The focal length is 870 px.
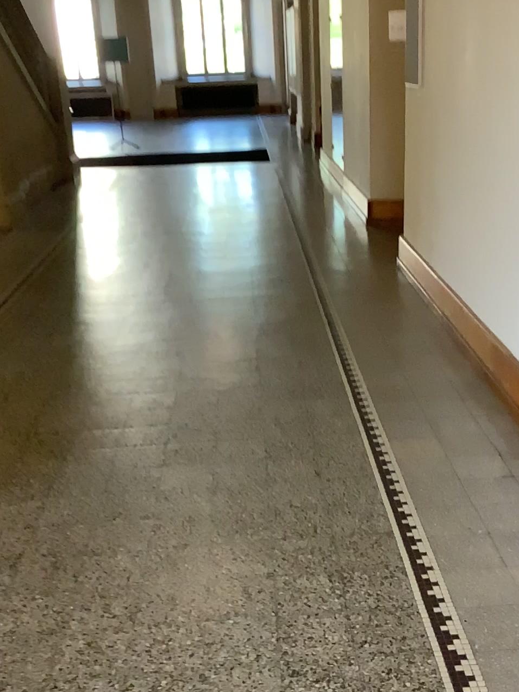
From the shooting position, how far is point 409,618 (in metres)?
2.37

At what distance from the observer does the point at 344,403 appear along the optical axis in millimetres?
3905

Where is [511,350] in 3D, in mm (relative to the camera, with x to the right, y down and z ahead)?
(1122, 18, 3826)

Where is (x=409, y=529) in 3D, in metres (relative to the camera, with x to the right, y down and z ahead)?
(0.50, 0.61, 2.83)

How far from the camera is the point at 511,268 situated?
12.2ft

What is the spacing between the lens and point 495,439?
3430 millimetres

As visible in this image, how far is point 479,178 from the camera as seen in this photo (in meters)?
4.16

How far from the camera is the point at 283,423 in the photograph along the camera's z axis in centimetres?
374

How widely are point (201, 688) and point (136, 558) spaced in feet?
2.24

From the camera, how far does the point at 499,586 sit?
8.17ft

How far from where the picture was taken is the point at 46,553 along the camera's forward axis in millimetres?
2830

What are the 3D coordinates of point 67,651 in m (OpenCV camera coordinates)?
(-0.52, 0.82, 2.34)

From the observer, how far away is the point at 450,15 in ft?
14.9

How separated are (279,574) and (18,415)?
1815 mm

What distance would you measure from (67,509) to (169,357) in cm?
160
